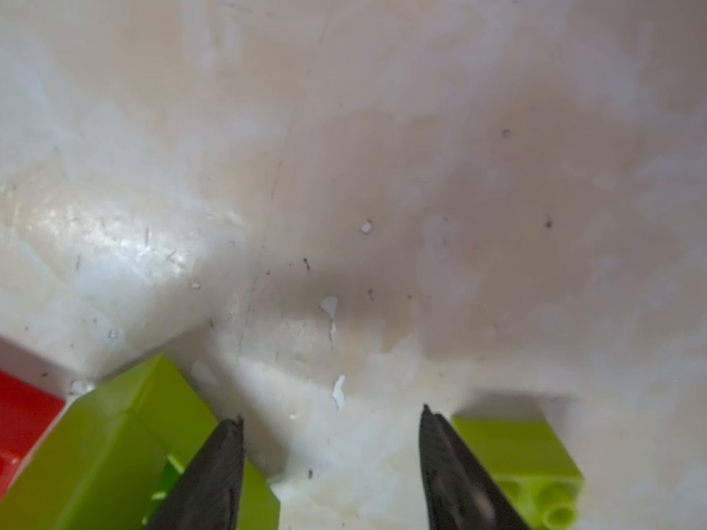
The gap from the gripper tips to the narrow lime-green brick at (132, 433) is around 4.7 cm.
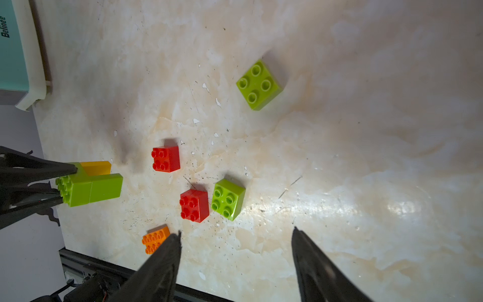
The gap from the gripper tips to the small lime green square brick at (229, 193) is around 9.4 cm.
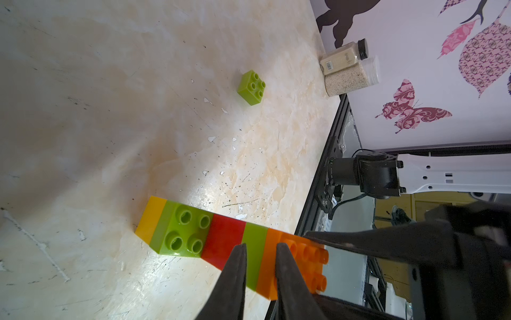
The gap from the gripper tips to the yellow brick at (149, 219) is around 10.2 cm.
